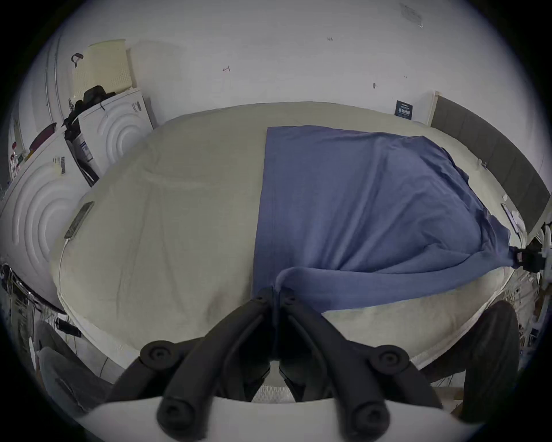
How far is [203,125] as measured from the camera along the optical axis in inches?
21.22

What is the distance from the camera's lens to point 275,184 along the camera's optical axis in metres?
0.244

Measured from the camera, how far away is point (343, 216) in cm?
19.6

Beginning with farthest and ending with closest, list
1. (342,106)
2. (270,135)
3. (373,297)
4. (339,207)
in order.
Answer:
(342,106)
(270,135)
(339,207)
(373,297)

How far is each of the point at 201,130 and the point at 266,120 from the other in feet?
0.766

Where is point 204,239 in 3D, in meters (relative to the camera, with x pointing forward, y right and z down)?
(0.188, -0.088, 0.022)

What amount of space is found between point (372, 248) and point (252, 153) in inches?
11.09

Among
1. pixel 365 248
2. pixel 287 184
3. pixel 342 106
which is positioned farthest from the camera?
pixel 342 106

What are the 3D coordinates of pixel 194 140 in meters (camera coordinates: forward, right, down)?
(0.420, -0.250, -0.248)

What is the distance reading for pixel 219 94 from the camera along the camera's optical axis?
32.18 inches

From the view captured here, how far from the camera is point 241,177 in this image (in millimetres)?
265

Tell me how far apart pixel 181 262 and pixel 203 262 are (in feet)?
0.102

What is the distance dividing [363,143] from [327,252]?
29.6 cm

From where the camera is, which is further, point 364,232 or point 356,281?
point 364,232

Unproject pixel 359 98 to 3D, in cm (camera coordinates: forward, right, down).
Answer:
(81.2, 57.2, -84.7)

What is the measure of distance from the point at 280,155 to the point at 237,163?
8.3cm

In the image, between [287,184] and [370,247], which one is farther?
[287,184]

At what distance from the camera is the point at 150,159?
381mm

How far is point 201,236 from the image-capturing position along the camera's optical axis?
0.191 meters

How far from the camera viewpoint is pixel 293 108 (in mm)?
647

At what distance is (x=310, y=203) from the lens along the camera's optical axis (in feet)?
0.698

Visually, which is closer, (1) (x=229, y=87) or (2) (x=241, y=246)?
(2) (x=241, y=246)

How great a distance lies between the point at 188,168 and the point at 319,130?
0.329 m
